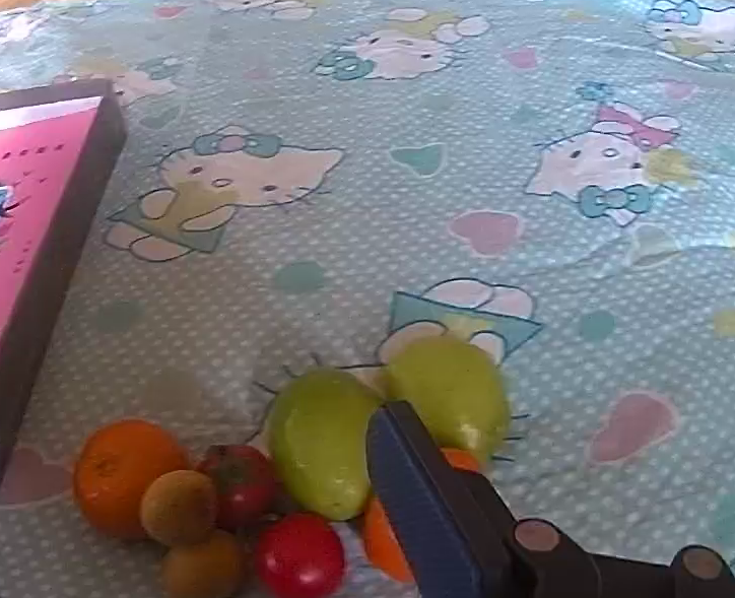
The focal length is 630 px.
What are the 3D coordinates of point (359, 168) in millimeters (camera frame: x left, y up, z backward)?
(3, 68, -324)

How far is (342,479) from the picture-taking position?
0.626 feet

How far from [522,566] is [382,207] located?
24.0cm

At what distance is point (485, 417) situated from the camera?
20.5 cm

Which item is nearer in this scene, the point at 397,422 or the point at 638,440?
the point at 397,422

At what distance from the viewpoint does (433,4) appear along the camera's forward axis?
45.7cm

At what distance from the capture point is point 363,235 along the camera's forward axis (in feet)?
0.958

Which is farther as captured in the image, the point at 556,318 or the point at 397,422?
the point at 556,318

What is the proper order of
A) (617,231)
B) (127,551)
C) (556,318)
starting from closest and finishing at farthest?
(127,551)
(556,318)
(617,231)

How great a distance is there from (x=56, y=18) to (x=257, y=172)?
325 millimetres

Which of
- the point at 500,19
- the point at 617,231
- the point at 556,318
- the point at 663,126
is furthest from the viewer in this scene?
the point at 500,19

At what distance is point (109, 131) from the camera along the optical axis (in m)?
0.327

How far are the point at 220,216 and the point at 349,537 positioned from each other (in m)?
0.174

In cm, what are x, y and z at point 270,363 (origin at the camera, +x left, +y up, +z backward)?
(3.8, -2.6, -24.7)

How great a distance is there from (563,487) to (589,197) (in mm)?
155

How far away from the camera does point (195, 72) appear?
403 mm

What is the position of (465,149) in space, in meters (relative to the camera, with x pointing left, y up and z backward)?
(-0.056, 0.079, -0.332)

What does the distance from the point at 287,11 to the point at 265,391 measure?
0.345 metres

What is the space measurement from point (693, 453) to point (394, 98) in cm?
26.2

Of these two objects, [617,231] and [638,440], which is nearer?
[638,440]

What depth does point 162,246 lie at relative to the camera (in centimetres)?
28.9

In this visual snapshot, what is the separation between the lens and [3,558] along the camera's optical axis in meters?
0.184

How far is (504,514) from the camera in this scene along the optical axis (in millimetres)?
89
